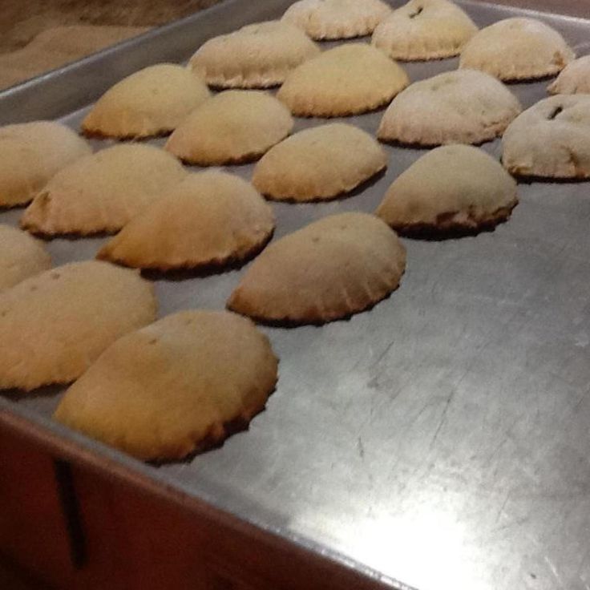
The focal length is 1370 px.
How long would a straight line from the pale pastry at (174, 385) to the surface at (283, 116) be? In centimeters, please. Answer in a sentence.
My estimate is 26.9 centimeters.
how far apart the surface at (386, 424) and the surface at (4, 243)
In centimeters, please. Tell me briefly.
About 23.0 centimeters apart.
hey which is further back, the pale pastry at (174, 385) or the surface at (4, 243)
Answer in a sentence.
The surface at (4, 243) sits farther back.
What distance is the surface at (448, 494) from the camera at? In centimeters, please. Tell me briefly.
Depth: 56.0 centimeters.
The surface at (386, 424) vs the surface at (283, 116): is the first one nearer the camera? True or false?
true
